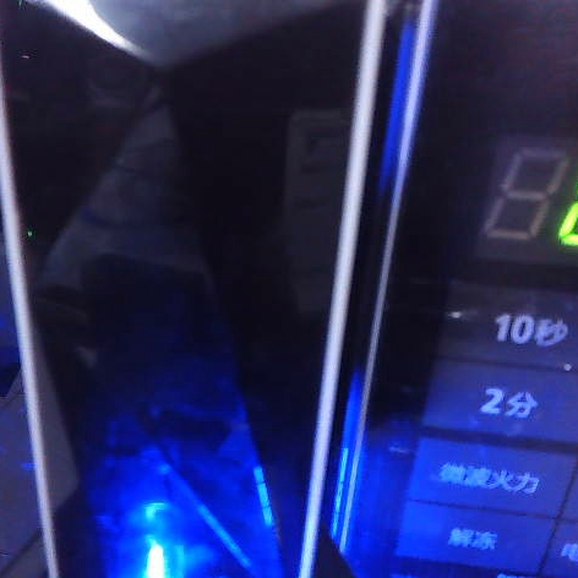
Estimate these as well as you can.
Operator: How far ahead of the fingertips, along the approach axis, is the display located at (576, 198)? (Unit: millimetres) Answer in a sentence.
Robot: For the fingertips to be even with the display located at (576, 198), the arm must advance 17 millimetres.
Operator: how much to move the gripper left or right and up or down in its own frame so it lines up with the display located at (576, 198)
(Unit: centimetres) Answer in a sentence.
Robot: The sideways and vertical offset from the gripper's axis to the display located at (576, 198) is 5.9 centimetres right and 4.9 centimetres up.
